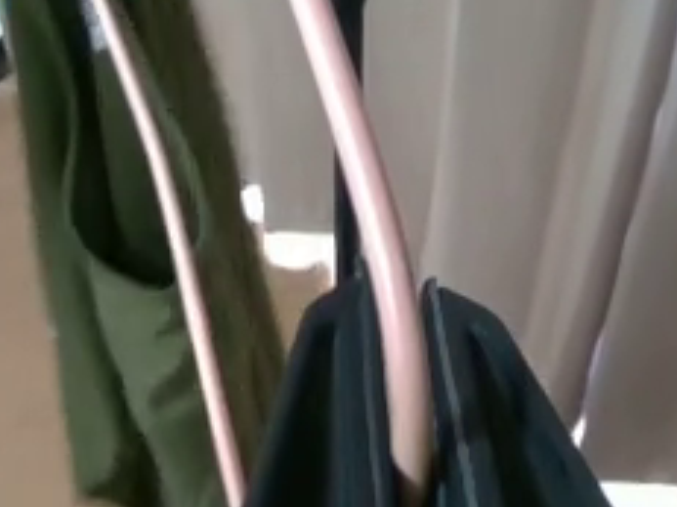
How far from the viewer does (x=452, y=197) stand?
1.07 metres

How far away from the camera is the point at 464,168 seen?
3.359ft

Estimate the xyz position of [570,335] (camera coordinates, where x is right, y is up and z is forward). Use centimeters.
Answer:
(26.0, -9.4, 107.2)

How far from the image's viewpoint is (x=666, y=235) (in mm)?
885

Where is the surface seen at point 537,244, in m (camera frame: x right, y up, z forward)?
(0.208, 0.007, 1.007)

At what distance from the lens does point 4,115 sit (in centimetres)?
178.7

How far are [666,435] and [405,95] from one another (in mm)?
475

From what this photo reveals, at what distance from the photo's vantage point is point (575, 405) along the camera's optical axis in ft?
3.74

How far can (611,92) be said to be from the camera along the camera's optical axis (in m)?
0.84

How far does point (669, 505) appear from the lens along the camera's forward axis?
1.11 meters

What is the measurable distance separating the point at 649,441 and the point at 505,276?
0.25 meters

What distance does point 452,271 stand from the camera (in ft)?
3.78

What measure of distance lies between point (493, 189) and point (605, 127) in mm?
160

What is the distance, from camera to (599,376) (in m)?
1.08

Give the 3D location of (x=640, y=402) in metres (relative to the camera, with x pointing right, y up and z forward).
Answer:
(0.334, -0.167, 1.049)
